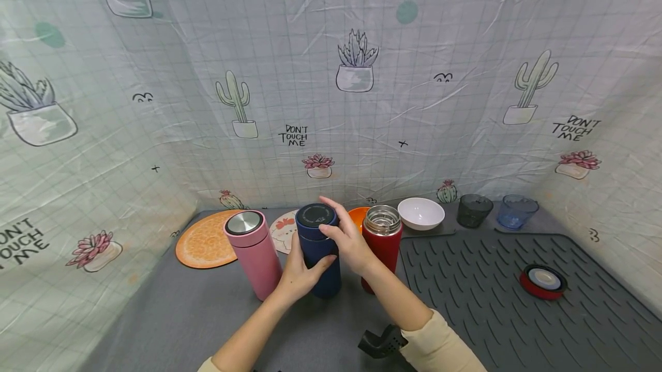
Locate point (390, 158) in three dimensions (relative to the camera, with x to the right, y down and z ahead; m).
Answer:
(0.146, -0.085, 0.627)

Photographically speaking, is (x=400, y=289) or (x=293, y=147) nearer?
(x=400, y=289)

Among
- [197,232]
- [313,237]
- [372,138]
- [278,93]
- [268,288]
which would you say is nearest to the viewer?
[313,237]

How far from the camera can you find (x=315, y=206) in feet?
1.281

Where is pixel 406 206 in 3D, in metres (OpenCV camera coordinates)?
(0.192, 0.054, 0.638)

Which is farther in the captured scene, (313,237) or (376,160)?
(376,160)

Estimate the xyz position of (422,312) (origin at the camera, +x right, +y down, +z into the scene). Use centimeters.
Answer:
(12.3, 18.9, 33.4)

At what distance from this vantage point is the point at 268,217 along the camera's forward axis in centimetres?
76.4

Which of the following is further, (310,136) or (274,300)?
(310,136)

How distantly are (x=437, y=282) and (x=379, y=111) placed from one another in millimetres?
422

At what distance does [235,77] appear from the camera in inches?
19.83

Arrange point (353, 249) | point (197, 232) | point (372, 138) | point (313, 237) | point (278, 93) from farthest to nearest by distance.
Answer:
point (197, 232)
point (372, 138)
point (278, 93)
point (313, 237)
point (353, 249)

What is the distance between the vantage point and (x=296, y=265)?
0.393 metres

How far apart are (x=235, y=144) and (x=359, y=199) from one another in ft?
1.238

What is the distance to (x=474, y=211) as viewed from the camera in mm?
602

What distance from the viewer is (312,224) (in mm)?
363

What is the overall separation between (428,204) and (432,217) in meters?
0.039

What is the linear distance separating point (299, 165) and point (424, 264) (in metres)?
0.398

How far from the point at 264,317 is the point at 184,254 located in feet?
1.188

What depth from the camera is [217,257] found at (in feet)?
1.914

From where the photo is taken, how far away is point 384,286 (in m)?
0.339

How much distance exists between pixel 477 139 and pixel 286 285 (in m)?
0.565

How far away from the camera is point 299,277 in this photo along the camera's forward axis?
38.3cm
